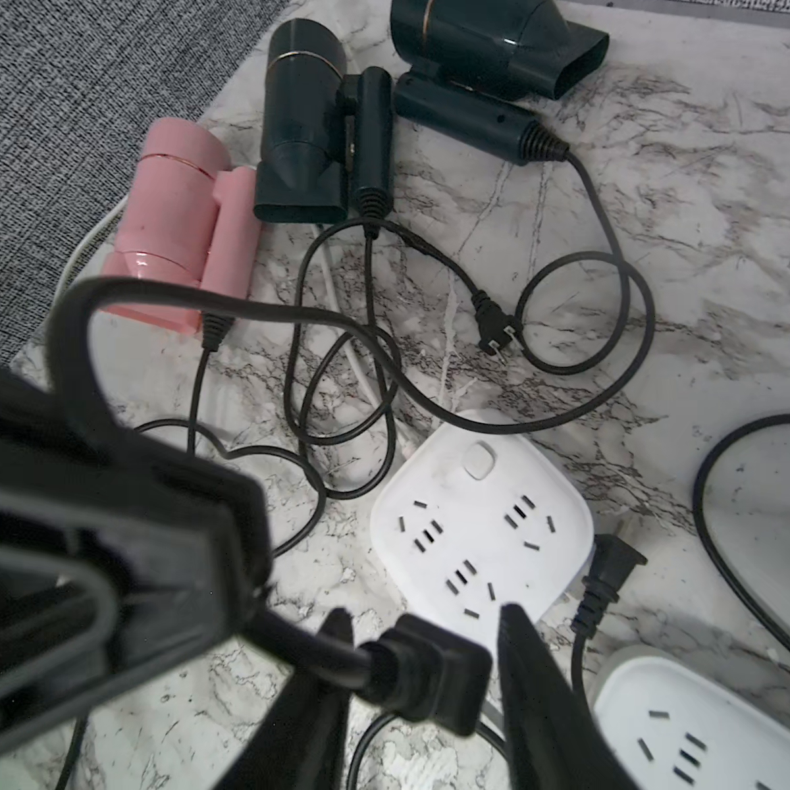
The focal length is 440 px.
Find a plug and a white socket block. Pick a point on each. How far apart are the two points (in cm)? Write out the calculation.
Plug: at (499, 327), depth ≈ 28.0 cm
White socket block: at (481, 525), depth ≈ 22.7 cm
Difference in the image plane ≈ 10.2 cm
Depth difference = 28.0 - 22.7 = 5.3 cm
Straight-line distance = √(difference in the image plane² + depth difference²) = √(10.2² + 5.3²) = 11.5 cm
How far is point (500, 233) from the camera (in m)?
0.318
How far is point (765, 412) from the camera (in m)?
0.234
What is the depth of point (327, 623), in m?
0.089
